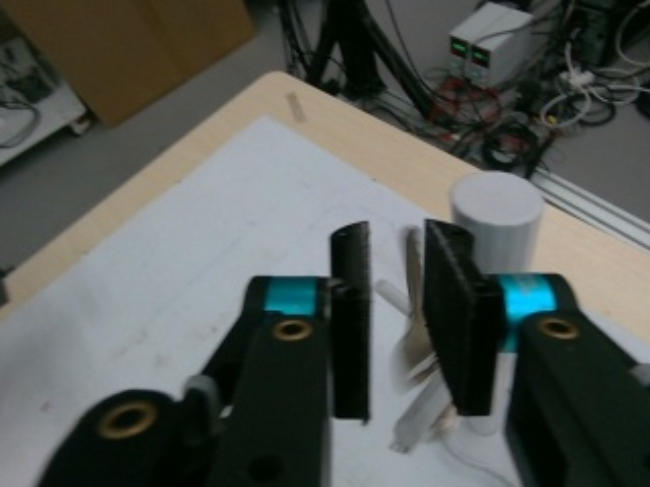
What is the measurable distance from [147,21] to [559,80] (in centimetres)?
150.8

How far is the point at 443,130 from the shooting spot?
1.378 meters

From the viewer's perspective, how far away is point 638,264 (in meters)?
0.327

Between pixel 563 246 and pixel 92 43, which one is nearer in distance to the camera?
pixel 563 246

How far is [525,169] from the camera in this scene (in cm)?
116.4

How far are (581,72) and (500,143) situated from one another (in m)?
0.365

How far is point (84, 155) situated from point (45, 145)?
0.857 ft

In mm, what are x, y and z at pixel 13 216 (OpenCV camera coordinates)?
(-1201, -106, 1769)

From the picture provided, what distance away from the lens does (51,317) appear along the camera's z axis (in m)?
0.469

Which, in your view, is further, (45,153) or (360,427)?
(45,153)

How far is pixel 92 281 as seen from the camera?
1.580ft

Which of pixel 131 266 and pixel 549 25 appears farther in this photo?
pixel 549 25

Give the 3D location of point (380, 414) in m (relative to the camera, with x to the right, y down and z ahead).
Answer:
(0.042, 0.127, 0.323)

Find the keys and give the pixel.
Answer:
(415, 352)

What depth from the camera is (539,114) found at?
1248 millimetres

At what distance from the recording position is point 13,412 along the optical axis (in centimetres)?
41.6

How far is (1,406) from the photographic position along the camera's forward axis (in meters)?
0.424

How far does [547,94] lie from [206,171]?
116.5cm
